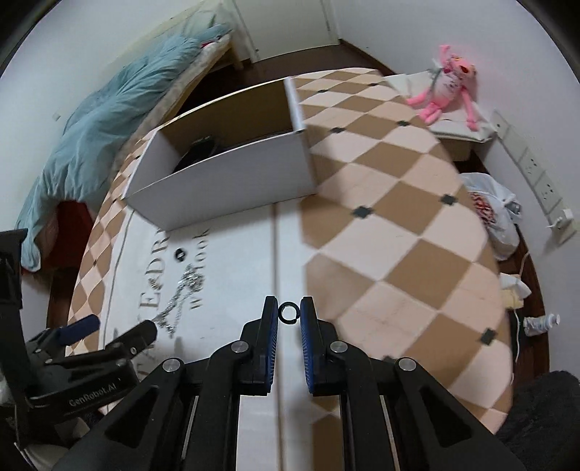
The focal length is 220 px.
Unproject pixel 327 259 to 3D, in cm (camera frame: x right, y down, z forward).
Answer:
(2.9, 1.0, 16.9)

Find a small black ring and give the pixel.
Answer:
[289, 312]

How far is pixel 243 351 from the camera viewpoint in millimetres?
71

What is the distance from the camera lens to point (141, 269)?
0.22 metres

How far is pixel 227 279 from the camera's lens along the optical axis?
183 millimetres

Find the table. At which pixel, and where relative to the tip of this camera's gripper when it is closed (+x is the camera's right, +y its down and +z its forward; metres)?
(399, 225), offset (0.088, -0.053, 0.035)

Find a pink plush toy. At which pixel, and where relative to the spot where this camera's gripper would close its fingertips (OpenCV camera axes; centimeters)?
(446, 87), offset (53.2, -57.3, 33.3)

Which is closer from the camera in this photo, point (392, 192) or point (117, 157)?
point (392, 192)

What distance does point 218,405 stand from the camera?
0.150ft

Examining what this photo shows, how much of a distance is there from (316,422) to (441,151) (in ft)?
0.90

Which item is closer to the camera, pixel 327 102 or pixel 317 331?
pixel 317 331

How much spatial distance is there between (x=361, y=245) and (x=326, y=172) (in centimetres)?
8.4

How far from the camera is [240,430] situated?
0.404ft

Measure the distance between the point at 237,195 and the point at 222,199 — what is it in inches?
0.64

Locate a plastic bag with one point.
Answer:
(489,210)

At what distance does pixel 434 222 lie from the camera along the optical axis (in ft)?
0.51

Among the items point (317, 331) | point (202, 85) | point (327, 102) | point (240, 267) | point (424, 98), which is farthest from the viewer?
point (202, 85)

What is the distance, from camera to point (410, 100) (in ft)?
1.88

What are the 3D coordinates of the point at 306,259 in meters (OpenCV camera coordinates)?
(0.014, 0.010, 0.173)

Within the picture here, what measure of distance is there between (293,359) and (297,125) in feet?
0.54

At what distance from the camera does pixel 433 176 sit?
17.3 centimetres
